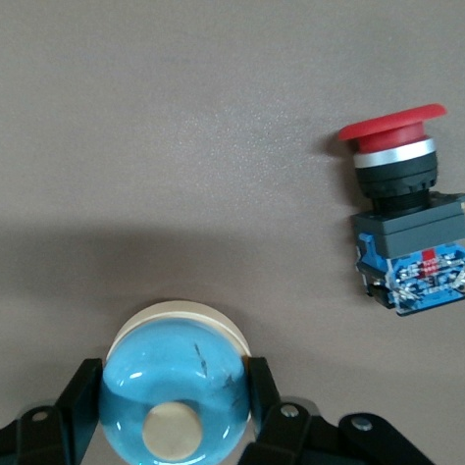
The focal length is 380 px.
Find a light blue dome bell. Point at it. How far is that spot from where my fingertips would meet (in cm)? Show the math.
Where the fingertips would meet: pixel (174, 375), depth ≈ 16.4 cm
Light blue dome bell: pixel (174, 401), depth ≈ 12.5 cm
Ahead = object depth - fingertip depth = 12.5 - 16.4 = -3.9 cm
Right of the fingertips ≈ 0.2 cm
Down from the fingertips ≈ -0.5 cm
Straight-line distance = √(ahead² + right² + down²) = √((-3.9)² + 0.2² + (-0.5)²) = 3.9 cm
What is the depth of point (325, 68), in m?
0.163
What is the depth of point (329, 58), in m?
0.163
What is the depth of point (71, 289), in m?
0.172
